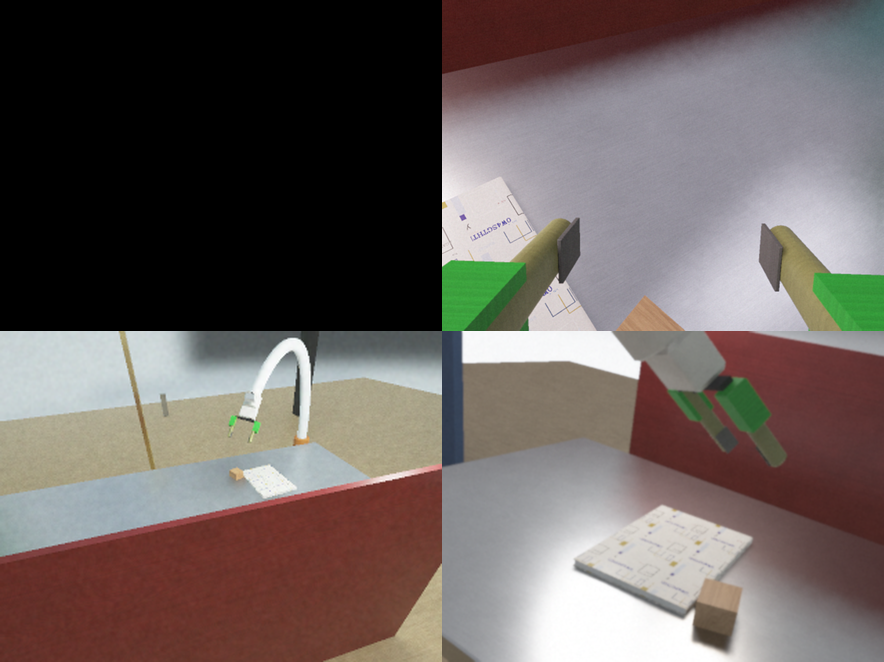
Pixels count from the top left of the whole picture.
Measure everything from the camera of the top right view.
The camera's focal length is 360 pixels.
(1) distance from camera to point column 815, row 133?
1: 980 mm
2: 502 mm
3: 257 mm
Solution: 2: 502 mm
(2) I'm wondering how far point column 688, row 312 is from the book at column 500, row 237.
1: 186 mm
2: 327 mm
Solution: 1: 186 mm
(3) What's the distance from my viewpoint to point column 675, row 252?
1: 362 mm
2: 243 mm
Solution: 1: 362 mm
